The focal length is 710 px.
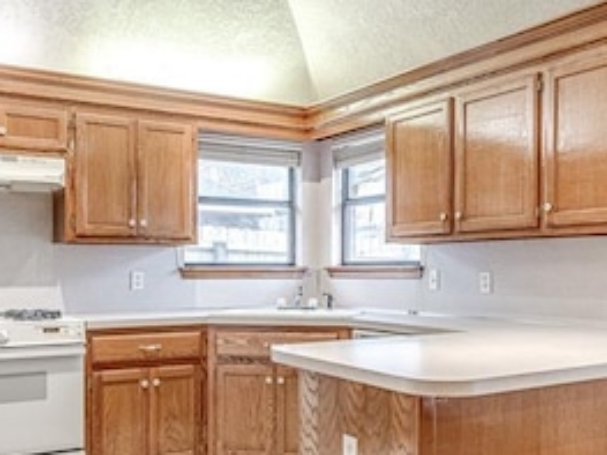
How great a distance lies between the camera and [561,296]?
3.59 m

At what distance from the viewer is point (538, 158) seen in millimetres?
3347

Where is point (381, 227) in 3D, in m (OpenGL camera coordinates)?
(0.54, -0.02, -4.93)

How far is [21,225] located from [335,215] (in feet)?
7.16

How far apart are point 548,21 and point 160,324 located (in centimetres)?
253

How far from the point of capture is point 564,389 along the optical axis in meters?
2.40

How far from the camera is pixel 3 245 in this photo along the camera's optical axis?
415cm

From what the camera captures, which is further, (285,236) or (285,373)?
(285,236)

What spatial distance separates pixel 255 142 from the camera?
5.09 meters

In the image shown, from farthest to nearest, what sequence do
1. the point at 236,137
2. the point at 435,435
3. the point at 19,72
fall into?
the point at 236,137
the point at 19,72
the point at 435,435

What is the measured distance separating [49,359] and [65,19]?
6.44 ft

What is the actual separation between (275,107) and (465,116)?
1.59 meters

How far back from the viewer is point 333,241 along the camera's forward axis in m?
5.25

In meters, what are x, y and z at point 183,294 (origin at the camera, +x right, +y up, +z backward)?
(-0.83, -0.47, -4.81)

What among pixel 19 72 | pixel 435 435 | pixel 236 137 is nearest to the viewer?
pixel 435 435

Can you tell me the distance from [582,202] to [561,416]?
1107mm

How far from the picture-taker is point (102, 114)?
4205 mm

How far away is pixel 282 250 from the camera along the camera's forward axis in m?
5.30

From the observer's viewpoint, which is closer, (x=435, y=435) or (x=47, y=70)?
(x=435, y=435)

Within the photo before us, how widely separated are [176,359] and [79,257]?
930mm

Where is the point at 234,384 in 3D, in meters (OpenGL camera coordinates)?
(-0.42, -0.96, -4.18)

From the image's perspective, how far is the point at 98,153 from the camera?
164 inches

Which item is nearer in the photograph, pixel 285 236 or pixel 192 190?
pixel 192 190
